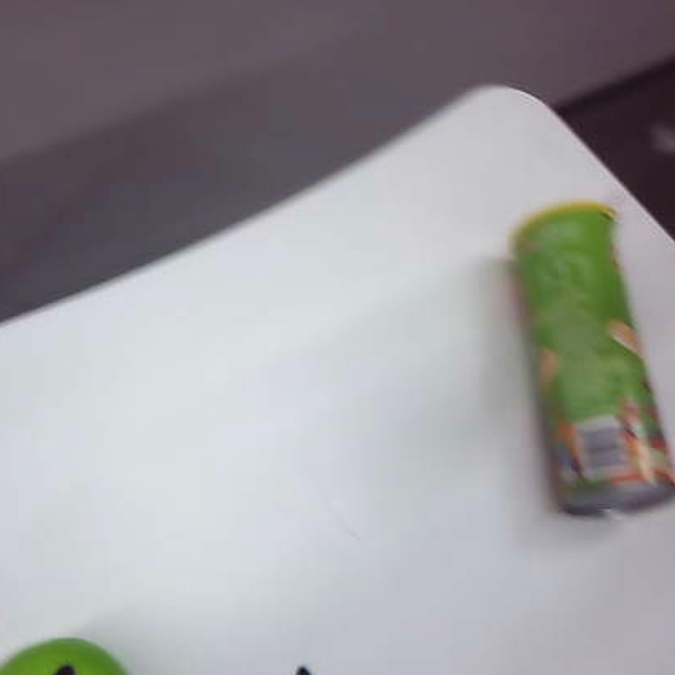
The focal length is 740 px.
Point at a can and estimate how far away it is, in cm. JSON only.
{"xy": [609, 453], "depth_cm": 45.4}
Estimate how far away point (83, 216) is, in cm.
104.3
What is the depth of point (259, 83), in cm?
101.5
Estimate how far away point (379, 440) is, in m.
0.498
